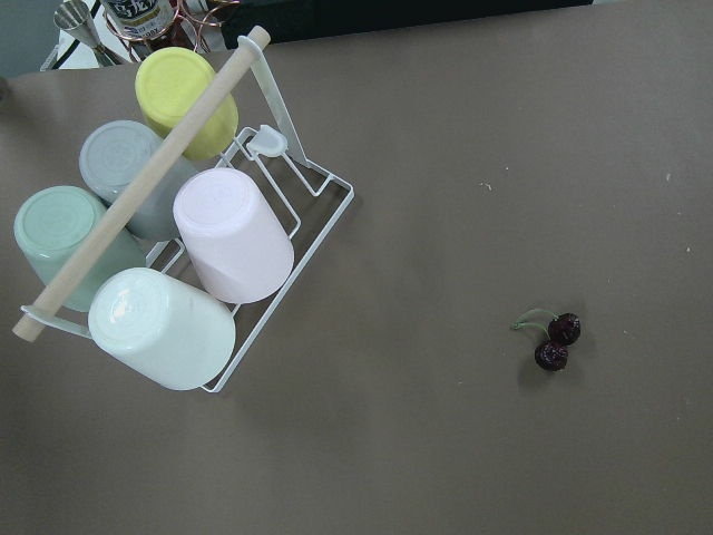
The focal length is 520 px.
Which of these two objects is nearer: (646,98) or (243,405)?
(243,405)

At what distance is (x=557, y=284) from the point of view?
1.492 feet

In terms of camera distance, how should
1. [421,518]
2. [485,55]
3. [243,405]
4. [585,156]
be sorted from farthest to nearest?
[485,55] > [585,156] > [243,405] > [421,518]

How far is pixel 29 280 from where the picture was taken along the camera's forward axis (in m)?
0.49

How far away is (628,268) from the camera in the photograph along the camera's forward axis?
17.87 inches

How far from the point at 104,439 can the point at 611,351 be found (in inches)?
17.30

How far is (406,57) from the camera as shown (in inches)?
20.93

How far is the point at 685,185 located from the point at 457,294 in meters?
0.23

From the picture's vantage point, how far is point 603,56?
51.5 cm

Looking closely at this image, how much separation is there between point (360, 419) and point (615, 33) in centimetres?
45.4

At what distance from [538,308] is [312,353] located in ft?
0.66

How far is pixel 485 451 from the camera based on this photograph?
422mm

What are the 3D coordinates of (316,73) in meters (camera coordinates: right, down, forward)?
(-0.041, -0.204, 0.535)

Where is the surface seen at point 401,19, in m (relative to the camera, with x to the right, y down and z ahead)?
(0.046, -0.259, 0.534)

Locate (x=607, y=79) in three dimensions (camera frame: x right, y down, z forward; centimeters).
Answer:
(24.6, -18.7, 50.7)

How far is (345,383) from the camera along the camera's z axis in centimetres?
44.5

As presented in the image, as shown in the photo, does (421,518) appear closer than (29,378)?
Yes

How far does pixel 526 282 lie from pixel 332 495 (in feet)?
0.80

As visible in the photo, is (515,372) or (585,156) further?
(585,156)

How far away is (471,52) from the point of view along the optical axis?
52.7 cm

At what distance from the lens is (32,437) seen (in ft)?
1.48

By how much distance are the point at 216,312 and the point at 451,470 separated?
0.743 feet

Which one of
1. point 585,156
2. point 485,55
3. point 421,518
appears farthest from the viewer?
point 485,55
